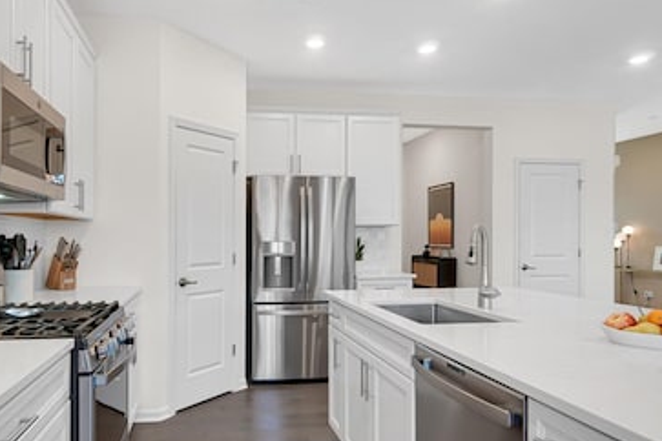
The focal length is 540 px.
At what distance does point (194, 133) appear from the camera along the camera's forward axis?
12.5ft

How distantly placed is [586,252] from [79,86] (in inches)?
212

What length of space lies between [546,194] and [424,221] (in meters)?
2.03

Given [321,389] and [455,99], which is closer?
[321,389]

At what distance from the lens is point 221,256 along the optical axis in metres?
4.02

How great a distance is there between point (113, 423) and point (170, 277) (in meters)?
1.73

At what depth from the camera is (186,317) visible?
3640mm

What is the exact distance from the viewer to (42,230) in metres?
3.14

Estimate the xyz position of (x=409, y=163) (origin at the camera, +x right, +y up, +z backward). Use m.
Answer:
(1.15, 0.84, -8.53)

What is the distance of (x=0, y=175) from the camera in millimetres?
1659

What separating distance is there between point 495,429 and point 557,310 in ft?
3.77

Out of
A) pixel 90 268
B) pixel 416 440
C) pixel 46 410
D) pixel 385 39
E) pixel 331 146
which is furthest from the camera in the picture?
pixel 331 146

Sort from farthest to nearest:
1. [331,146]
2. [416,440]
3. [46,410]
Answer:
[331,146] > [416,440] > [46,410]

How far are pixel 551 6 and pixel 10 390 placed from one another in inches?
155

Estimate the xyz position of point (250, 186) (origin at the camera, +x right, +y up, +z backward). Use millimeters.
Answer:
(-702, 273, -4554)

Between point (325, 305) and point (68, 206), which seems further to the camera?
point (325, 305)

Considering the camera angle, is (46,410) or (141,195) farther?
(141,195)

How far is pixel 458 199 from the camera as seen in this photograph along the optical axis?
6690mm

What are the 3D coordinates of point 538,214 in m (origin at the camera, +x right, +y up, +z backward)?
(2.18, 0.03, -6.05)

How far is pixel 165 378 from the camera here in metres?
3.42

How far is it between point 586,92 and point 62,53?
5.11m

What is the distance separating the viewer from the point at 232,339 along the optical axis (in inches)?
162

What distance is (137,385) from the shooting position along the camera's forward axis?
132 inches
